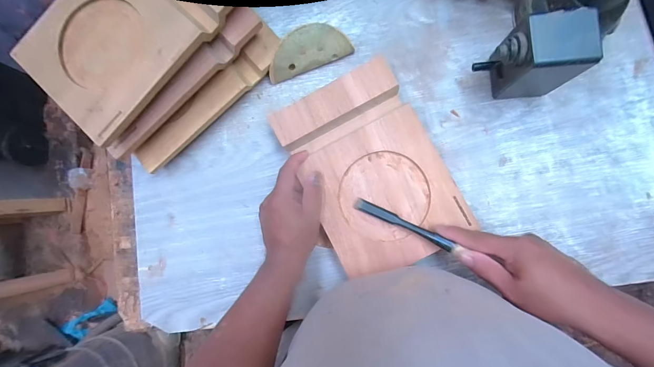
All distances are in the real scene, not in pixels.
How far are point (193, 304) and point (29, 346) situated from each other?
64.04 inches

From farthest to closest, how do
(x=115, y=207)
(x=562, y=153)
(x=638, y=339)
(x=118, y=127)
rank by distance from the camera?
1. (x=115, y=207)
2. (x=562, y=153)
3. (x=118, y=127)
4. (x=638, y=339)

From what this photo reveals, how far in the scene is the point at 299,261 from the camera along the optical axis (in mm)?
384

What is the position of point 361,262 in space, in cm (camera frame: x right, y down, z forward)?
(4.3, 9.9, 39.9)

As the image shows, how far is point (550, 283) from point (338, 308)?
19.5 centimetres

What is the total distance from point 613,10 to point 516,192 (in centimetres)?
22.7

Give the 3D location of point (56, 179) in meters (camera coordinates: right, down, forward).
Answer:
(-1.236, -0.018, 1.466)

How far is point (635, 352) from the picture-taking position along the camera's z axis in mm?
254

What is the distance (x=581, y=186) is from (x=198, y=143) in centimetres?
52.2

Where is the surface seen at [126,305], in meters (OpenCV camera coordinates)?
(-0.295, 0.180, 0.473)

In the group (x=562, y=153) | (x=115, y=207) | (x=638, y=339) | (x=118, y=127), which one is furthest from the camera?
(x=115, y=207)

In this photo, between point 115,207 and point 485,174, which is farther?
point 115,207

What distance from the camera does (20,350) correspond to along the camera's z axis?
1.431 m

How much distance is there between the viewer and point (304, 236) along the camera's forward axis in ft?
1.263

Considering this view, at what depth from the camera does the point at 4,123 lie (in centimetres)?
131.1

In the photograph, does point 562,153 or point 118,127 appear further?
point 562,153

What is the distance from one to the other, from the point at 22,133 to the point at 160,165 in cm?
142.8

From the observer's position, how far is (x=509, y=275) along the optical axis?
0.315m

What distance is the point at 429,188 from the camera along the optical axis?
40.0 cm

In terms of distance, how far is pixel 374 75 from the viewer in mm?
414

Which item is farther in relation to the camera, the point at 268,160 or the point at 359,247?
the point at 268,160

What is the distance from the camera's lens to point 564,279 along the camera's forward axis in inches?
11.40

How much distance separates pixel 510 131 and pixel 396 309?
0.306 m
